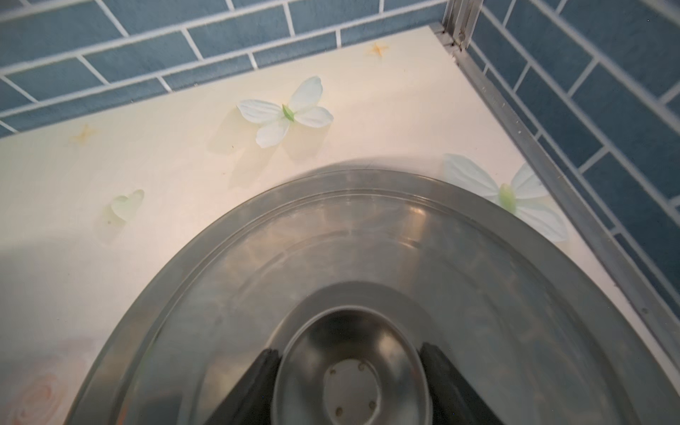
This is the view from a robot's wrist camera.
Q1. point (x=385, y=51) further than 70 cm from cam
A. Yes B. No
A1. B

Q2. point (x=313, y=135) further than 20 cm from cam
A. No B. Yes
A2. B

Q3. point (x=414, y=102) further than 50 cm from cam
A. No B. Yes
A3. A

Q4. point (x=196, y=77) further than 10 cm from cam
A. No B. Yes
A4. B

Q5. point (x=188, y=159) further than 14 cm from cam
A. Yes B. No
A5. A

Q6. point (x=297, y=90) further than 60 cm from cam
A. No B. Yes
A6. A

